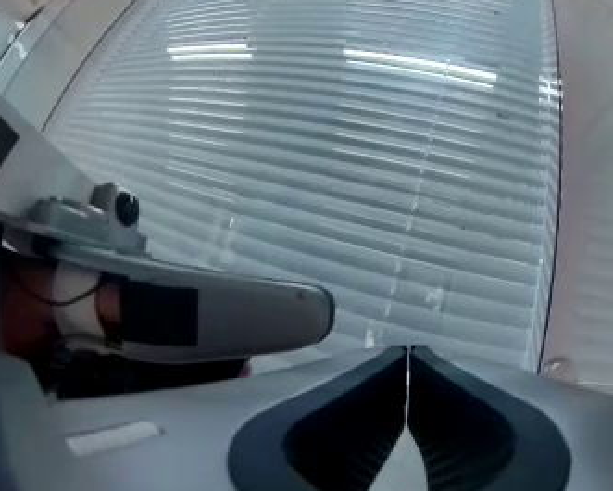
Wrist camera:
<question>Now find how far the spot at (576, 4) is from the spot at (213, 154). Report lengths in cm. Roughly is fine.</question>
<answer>~70 cm</answer>
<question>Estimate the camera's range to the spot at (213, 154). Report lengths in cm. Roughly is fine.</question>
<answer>~39 cm</answer>
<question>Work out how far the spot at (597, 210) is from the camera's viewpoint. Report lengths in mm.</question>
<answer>~201 mm</answer>
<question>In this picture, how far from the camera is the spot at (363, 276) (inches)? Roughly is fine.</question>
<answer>~11 in</answer>
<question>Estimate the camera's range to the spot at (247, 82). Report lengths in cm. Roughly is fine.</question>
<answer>~40 cm</answer>
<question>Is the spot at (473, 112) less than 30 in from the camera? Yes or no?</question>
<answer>yes</answer>
